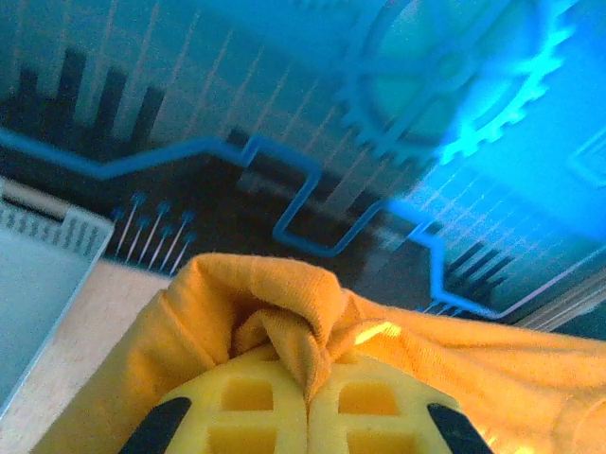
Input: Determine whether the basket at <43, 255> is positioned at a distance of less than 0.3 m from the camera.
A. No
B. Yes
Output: A
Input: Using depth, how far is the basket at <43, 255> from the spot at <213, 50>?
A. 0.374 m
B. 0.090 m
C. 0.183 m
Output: A
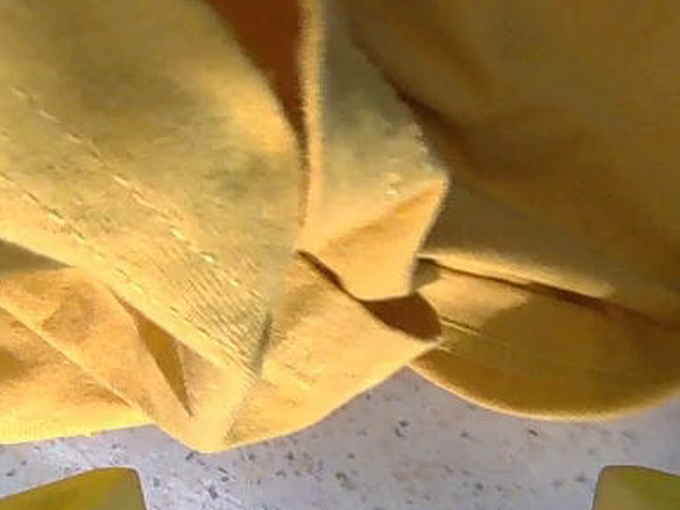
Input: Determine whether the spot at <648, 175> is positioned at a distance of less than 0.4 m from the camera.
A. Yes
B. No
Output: A
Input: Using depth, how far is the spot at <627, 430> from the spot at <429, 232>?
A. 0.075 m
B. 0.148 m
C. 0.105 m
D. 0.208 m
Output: A
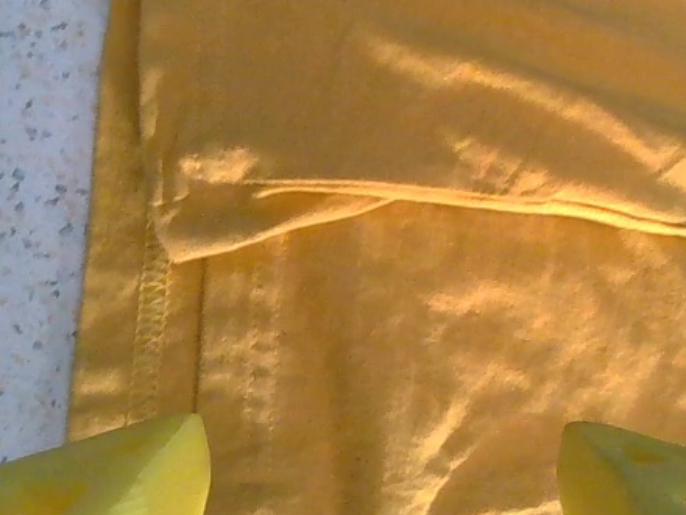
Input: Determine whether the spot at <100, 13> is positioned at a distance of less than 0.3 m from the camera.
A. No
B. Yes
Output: B
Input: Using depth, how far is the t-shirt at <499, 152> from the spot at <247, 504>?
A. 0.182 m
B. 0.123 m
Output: B
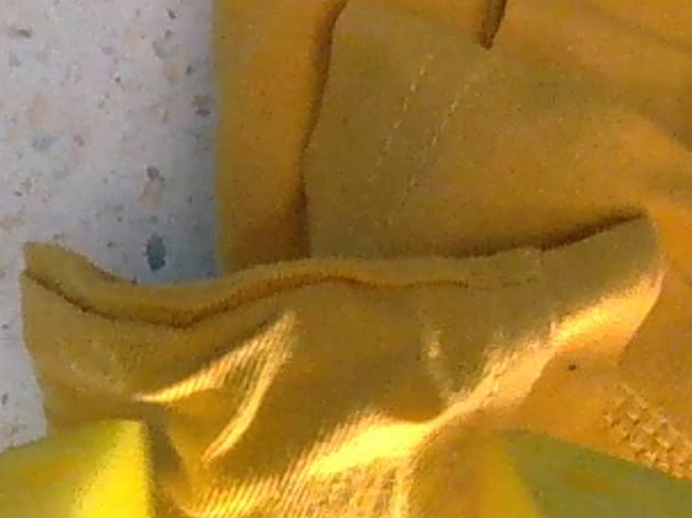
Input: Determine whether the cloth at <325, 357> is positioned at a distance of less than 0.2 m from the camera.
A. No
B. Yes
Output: B
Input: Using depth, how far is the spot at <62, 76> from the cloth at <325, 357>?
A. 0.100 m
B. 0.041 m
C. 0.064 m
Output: C
